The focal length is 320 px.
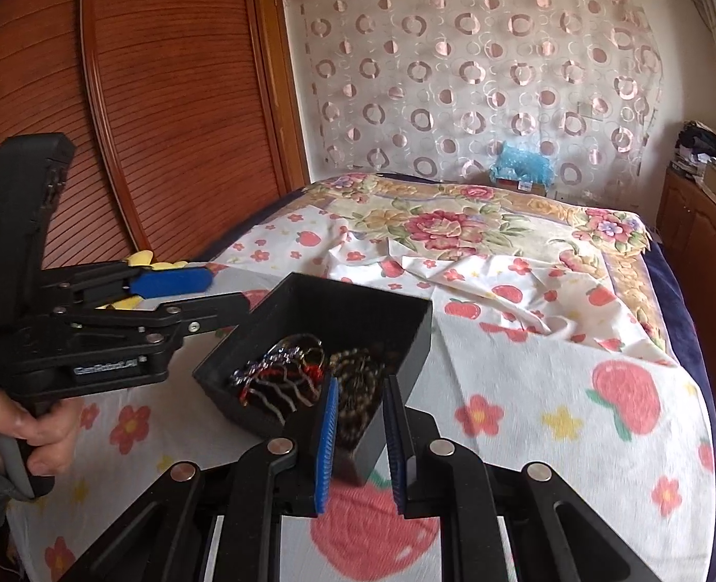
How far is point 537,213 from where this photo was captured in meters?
1.04

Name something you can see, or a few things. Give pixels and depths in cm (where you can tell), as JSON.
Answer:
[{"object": "beads", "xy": [357, 380], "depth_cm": 21.6}, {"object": "ornament", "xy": [274, 375], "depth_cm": 23.1}, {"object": "box", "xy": [416, 351], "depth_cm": 21.0}, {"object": "wooden wardrobe", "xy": [104, 114]}]

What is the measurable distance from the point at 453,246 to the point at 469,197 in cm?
38.5

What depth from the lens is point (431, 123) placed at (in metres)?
1.76

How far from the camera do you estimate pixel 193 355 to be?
0.948ft

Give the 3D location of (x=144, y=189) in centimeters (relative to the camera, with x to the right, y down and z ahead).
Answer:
(-63.2, -31.1, 75.8)

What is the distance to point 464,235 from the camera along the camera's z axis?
3.213 feet

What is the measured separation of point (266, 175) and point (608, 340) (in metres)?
1.29

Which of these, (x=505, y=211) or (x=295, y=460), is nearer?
(x=295, y=460)

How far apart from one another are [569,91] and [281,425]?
6.714 feet

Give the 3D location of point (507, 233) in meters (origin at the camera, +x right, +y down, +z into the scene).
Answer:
(0.492, -0.196, 0.962)

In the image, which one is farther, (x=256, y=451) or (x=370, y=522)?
(x=370, y=522)

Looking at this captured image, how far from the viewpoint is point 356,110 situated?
1.90m

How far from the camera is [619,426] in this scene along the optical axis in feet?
0.54

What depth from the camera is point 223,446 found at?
205 millimetres

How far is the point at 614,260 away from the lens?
780mm

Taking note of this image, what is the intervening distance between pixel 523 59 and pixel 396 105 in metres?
0.87

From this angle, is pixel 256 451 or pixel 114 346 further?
pixel 114 346
